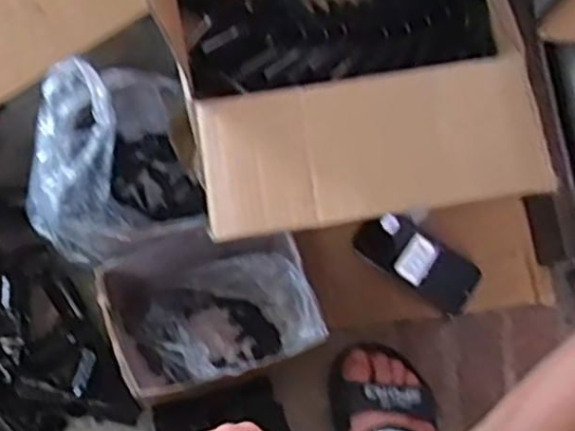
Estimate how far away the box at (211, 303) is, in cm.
77.6
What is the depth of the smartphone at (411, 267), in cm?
84.1
